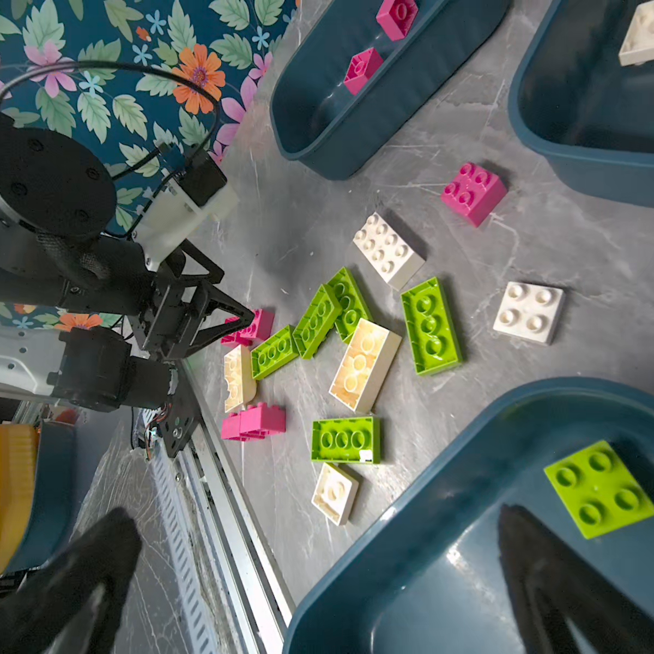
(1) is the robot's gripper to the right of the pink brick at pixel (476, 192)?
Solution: no
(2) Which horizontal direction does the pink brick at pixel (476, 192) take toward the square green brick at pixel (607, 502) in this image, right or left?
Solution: right
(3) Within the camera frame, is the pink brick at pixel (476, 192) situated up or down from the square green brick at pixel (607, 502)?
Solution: up
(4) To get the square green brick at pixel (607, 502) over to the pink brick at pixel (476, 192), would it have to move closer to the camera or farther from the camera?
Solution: farther
